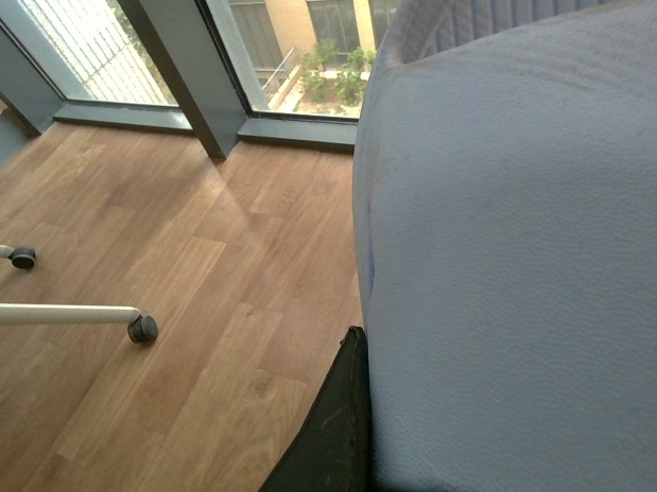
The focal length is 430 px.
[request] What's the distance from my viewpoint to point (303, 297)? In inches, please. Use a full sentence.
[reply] Point (303, 297) appears at a camera distance of 33.0 in.
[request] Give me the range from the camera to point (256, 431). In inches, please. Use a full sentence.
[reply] Along the camera's viewing axis, point (256, 431) is 27.3 in out.
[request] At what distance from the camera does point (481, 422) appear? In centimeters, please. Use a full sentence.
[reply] Point (481, 422) sits 6.2 cm from the camera.
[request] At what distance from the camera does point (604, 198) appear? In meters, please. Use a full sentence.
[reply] The range from the camera to point (604, 198) is 0.062 m.
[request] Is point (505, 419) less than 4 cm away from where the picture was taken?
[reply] No
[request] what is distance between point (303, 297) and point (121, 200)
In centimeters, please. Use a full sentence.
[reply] A straight line from point (303, 297) to point (121, 200) would be 67.2 cm long.
